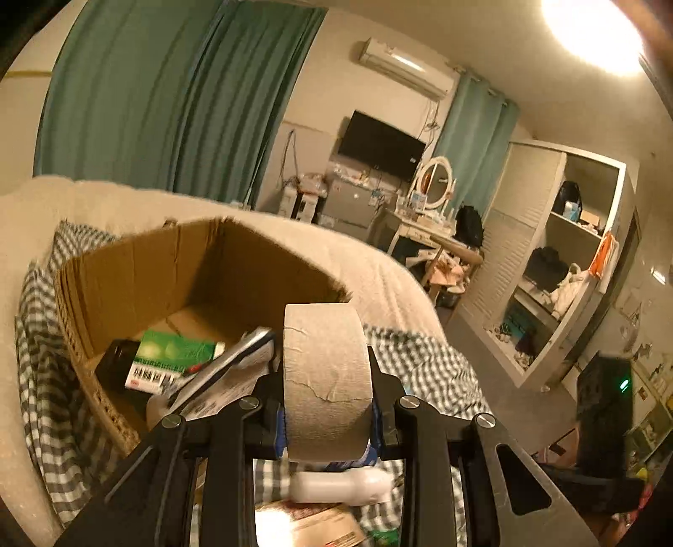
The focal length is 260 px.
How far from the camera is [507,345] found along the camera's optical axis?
77.36 inches

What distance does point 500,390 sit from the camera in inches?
59.78

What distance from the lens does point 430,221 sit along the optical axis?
2122 millimetres

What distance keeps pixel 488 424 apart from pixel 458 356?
483 mm

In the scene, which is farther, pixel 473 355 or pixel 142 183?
pixel 473 355

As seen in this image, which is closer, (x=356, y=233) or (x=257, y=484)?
(x=257, y=484)

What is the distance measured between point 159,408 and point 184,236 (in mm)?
236

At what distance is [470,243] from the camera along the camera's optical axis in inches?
88.20

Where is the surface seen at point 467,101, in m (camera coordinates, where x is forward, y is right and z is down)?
(1.774, 1.389, -1.840)

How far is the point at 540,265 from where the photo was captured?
66.38 inches

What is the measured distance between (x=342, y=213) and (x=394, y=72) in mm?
1437

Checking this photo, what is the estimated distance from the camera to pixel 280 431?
70 millimetres

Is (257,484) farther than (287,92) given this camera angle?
No

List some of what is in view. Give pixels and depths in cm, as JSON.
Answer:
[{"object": "masking tape roll", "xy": [326, 379], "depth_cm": 8.3}]

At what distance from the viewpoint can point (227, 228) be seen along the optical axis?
35.8 centimetres

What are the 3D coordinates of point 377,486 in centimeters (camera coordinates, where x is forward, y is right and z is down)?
(18.8, 4.7, 18.6)

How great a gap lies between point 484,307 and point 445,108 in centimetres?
201.2

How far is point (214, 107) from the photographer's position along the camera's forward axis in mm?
1704
